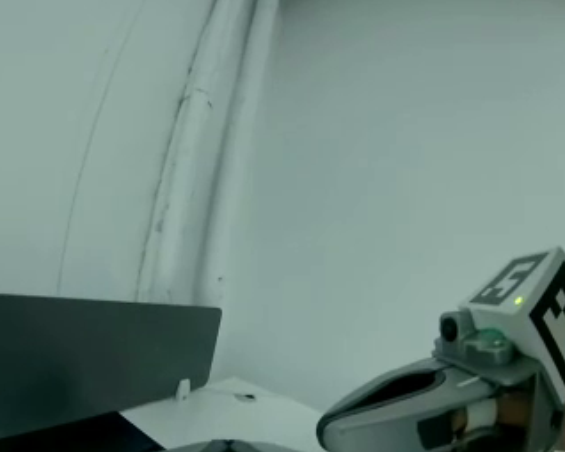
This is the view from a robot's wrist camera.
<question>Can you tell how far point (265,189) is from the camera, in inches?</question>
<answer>38.1 in</answer>
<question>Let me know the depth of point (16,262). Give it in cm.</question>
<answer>33.5 cm</answer>
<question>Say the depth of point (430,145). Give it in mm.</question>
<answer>885 mm</answer>
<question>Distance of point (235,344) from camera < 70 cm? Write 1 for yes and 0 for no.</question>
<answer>0</answer>
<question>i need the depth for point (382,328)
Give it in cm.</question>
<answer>74.6 cm</answer>
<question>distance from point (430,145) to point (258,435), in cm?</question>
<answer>99.0 cm</answer>
